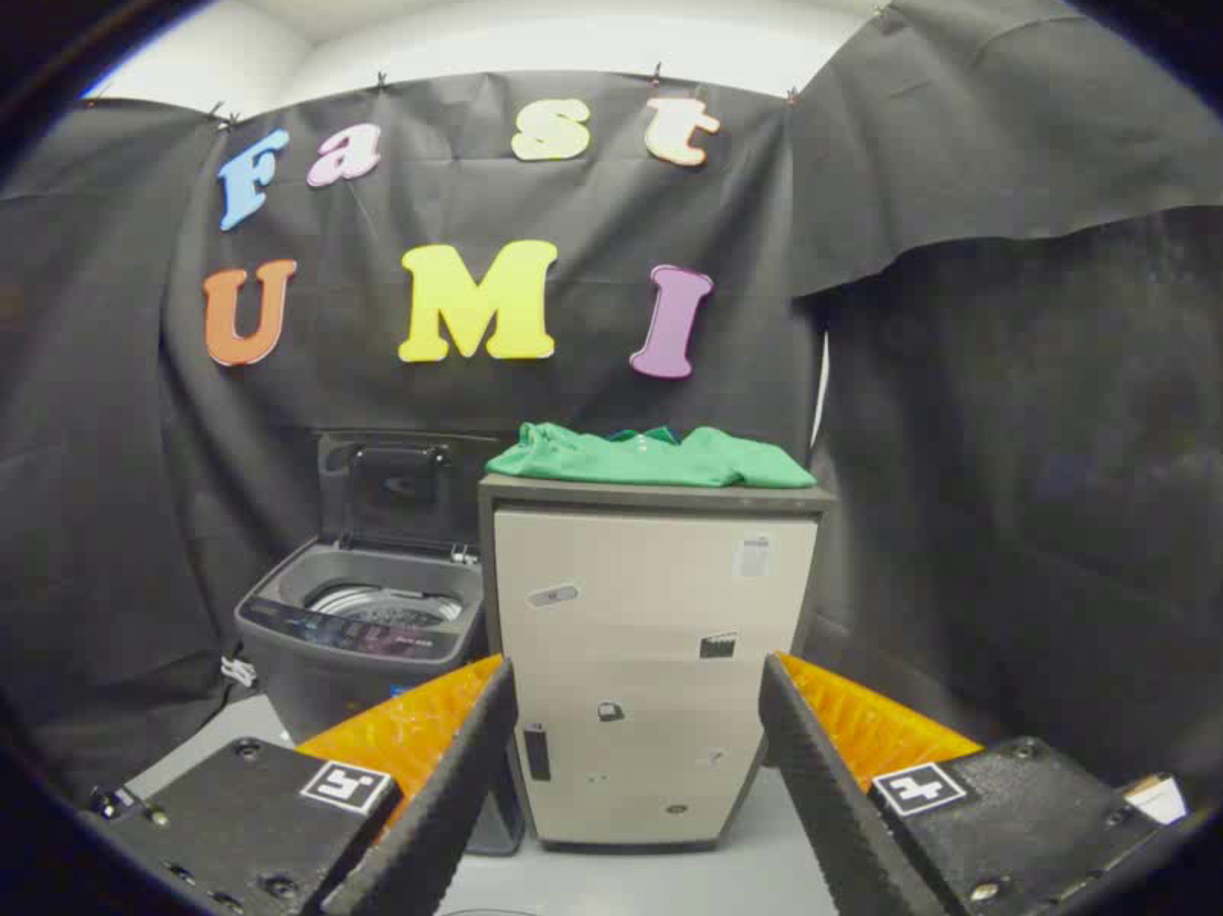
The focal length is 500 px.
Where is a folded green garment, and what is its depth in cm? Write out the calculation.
Position in the image: (650, 456)
Edge pixels: (504, 451), (795, 460)
Span in pixels = sqrt((795 - 504)^2 + (460 - 451)^2) = 291 px
Real span: about 37.3 cm
Depth = focal length * real span / span in pixels = 500 * 37.3 / 291 = 64.1 cm
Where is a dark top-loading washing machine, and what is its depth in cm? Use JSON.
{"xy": [353, 634], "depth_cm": 58.3}
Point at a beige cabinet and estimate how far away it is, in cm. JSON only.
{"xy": [642, 665], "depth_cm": 58.9}
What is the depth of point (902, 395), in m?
0.817
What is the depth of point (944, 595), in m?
0.728
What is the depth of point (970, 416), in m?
0.644
